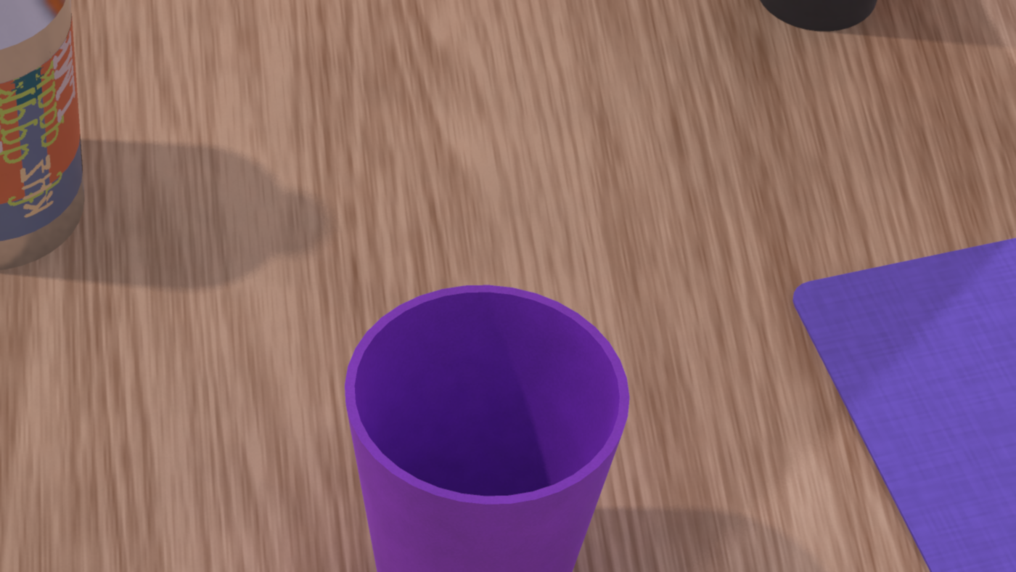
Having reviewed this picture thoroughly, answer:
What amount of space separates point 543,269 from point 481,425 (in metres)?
0.12

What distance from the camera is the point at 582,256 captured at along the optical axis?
1064mm

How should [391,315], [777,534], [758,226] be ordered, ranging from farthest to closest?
[758,226] > [777,534] > [391,315]

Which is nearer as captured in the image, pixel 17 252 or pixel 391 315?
pixel 391 315

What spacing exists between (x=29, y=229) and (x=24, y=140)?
4.4 centimetres

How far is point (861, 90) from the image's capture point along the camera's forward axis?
44.48 inches

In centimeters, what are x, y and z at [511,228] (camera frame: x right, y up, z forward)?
(0.1, 2.1, 107.1)

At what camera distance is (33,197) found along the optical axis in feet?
3.36

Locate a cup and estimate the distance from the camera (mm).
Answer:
(482, 430), 958 mm

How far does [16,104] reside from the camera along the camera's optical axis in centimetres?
98.8

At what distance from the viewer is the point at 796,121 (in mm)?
1116

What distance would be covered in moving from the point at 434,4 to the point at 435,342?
0.25 m

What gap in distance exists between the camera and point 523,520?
2.873 ft

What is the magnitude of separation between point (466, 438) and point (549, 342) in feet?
0.17

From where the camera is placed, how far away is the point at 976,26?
115.8 cm

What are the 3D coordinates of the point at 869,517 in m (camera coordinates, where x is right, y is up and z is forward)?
(0.121, -0.078, 0.992)

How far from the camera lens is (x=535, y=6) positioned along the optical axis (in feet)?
3.78

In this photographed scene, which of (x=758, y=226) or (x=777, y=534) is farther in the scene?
(x=758, y=226)
